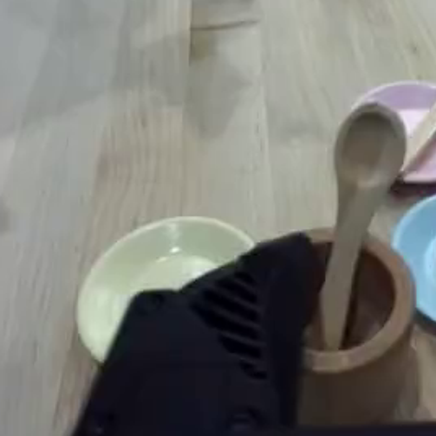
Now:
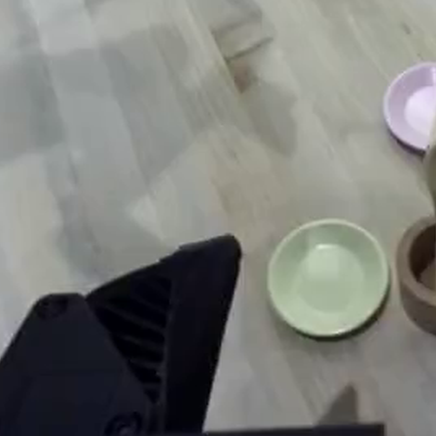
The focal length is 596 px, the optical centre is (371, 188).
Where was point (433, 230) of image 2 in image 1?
[329, 247]
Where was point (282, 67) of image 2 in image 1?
[251, 50]
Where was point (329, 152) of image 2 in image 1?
[260, 148]
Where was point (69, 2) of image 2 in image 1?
out of view
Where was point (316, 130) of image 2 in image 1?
[256, 122]
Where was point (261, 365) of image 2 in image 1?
[21, 391]
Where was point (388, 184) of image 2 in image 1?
[317, 204]
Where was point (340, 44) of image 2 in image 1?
[330, 45]
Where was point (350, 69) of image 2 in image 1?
[329, 71]
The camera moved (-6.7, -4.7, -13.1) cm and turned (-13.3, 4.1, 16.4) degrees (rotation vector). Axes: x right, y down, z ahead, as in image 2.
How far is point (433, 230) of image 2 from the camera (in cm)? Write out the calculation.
Same point in image 1: (329, 247)
Lens distortion: small
Without the rotation = (329, 247) rotated by (13.3, -4.1, -16.4) degrees = (285, 126)
Parallax in x = 285 - 433 = -148 px
Pixels from centre = 285 - 371 = -86 px
Depth = (focal length × move right - pixels from centre × move ahead) / parallax = (596 × (-6.7) - (-86) × (-13.1)) / (-148) = (-3993.2 - 1126.6) / (-148) = -5119.8 / (-148) = 34.6 cm
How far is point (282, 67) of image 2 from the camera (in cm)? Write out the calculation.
Same point in image 1: (251, 50)
Lens distortion: small
Without the rotation = (251, 50) rotated by (13.3, -4.1, -16.4) degrees = (136, -58)
Parallax in x = 136 - 282 = -146 px
Pixels from centre = 136 - 371 = -235 px
Depth = (focal length × move right - pixels from centre × move ahead) / parallax = (596 × (-6.7) - (-235) × (-13.1)) / (-146) = (-3993.2 - 3078.5) / (-146) = -7071.7 / (-146) = 48.4 cm
